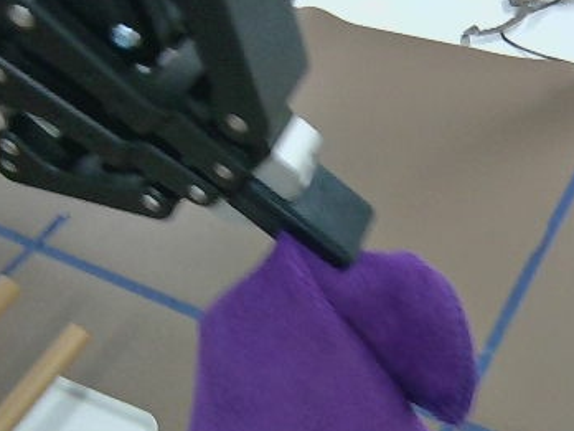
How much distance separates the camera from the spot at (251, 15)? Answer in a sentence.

The depth at the spot at (251, 15) is 0.18 metres.

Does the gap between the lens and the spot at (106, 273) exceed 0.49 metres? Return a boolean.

True

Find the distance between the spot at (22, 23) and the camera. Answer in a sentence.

Along the camera's viewing axis, the spot at (22, 23) is 0.19 metres out.

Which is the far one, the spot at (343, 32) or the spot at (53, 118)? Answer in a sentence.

Of the two, the spot at (343, 32) and the spot at (53, 118), the farther is the spot at (343, 32).

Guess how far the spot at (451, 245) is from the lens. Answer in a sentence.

The distance from the camera to the spot at (451, 245) is 0.60 metres.

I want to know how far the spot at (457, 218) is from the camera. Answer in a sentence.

The range from the camera to the spot at (457, 218) is 0.62 metres.

